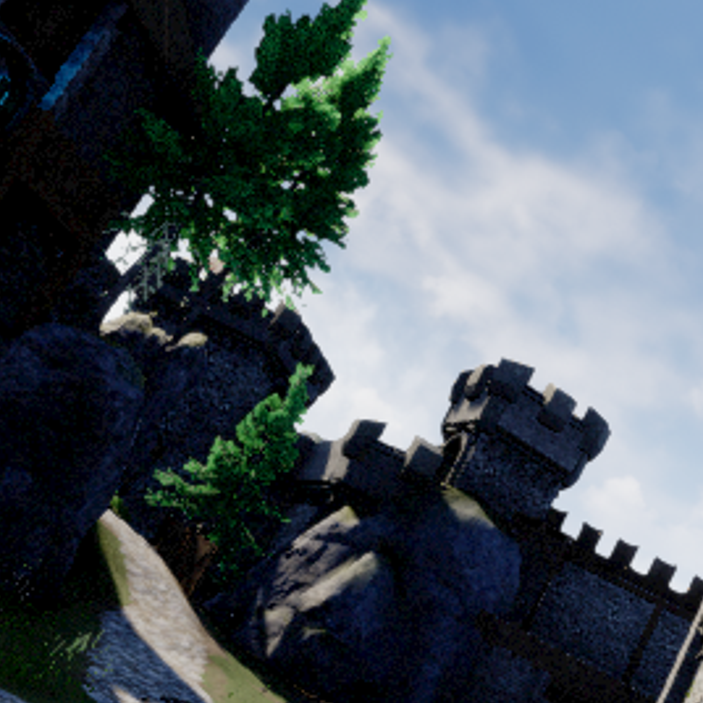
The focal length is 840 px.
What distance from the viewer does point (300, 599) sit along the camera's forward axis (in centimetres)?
3333

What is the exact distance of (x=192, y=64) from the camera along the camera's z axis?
89.6 ft

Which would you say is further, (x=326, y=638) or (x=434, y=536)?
(x=434, y=536)

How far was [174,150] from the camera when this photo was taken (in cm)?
2340

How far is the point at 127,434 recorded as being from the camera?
20880 mm

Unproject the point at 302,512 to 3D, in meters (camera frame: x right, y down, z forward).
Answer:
(-2.55, 9.00, 45.16)

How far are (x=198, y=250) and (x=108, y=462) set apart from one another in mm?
7642

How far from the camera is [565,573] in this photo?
4028 cm

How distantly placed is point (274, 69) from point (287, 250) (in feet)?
22.4

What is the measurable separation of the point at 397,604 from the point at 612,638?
12.7 m

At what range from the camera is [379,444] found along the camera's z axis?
40.0 m

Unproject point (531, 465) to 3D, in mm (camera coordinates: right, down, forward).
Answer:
(8928, 5816, 40487)

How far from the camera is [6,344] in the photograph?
1936 cm

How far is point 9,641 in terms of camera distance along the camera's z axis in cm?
1532

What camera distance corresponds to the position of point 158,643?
917 inches

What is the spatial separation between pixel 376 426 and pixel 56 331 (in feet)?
74.0

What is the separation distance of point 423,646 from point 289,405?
12002 mm

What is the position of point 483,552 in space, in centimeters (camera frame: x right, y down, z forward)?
(579, 885, 3528)

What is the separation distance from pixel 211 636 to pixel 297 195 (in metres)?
15.0
